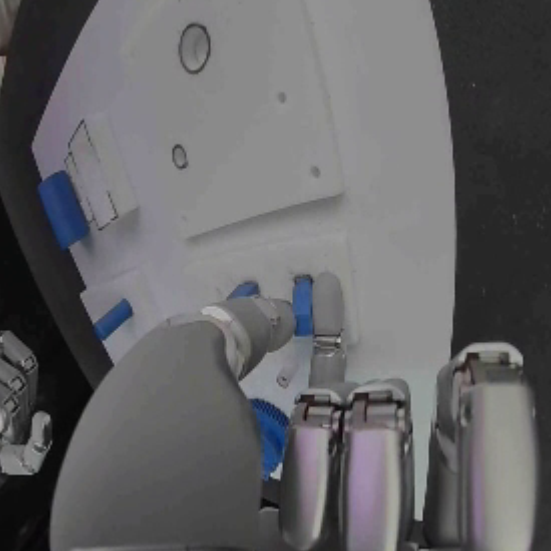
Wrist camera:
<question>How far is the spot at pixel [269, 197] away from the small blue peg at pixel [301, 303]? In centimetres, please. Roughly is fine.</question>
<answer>~4 cm</answer>
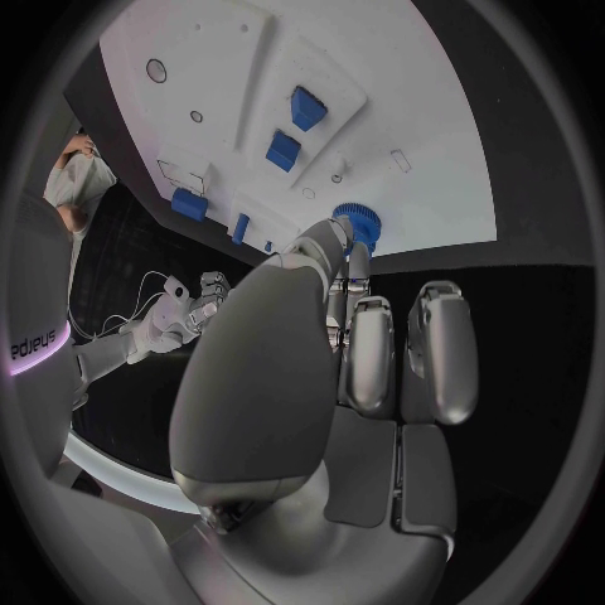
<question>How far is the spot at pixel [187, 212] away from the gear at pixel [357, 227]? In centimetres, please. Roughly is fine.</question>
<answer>~26 cm</answer>
